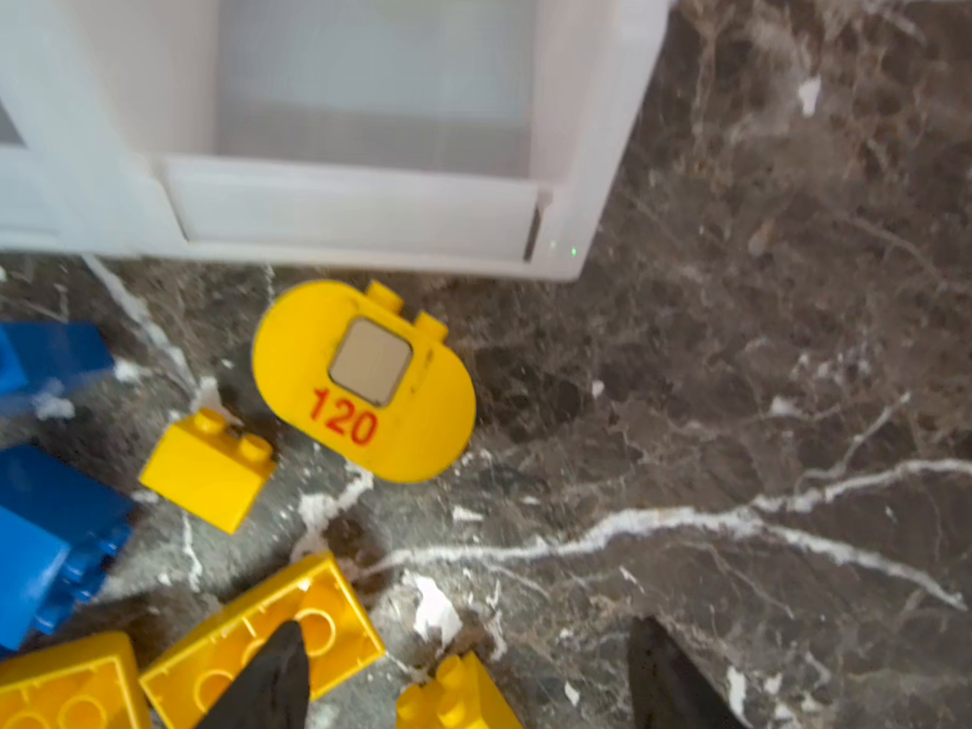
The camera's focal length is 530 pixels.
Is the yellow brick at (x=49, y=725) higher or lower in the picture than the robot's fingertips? lower
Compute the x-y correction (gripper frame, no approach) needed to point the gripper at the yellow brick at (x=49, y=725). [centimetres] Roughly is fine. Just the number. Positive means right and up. [-12, -7]
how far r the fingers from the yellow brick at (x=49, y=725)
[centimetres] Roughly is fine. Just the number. 15
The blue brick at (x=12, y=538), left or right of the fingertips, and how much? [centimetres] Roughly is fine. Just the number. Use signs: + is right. -12
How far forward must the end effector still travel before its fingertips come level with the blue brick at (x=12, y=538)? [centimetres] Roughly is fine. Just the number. 4
